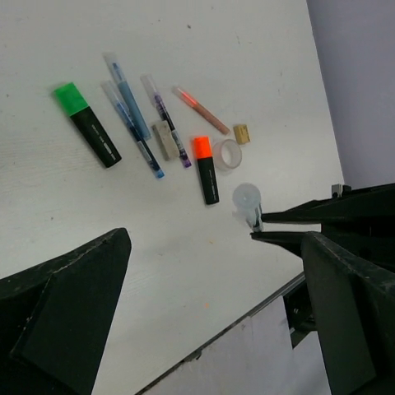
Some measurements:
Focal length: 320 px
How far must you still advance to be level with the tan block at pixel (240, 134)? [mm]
362 millimeters forward.
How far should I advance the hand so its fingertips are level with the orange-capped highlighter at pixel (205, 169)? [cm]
27.2 centimeters in the pointing direction.
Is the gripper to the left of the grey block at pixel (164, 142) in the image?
no
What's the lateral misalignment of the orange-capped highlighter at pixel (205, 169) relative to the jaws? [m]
Roughly 0.027 meters to the left for the orange-capped highlighter at pixel (205, 169).
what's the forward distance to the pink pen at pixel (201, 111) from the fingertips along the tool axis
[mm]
350 millimeters ahead.
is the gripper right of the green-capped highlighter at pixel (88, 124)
yes
